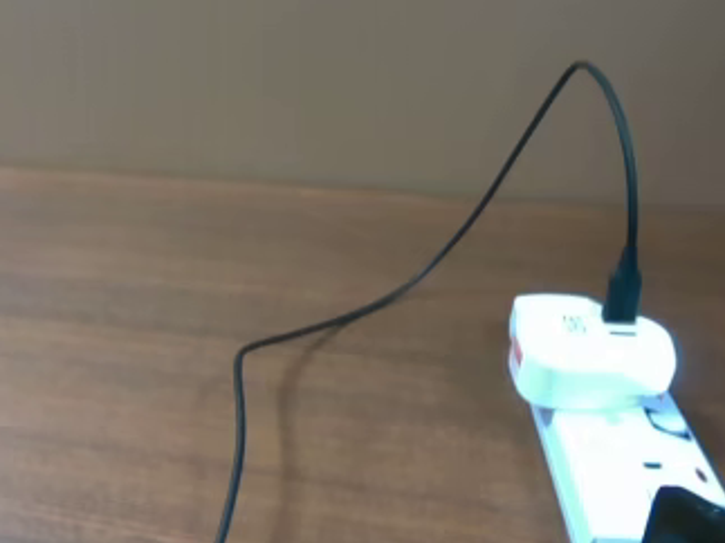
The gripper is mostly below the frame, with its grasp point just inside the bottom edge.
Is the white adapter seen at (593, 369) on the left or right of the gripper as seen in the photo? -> Right.
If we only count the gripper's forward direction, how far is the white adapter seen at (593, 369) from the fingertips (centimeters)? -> 19.9 cm.
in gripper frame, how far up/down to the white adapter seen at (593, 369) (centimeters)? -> Down by 10.8 cm.
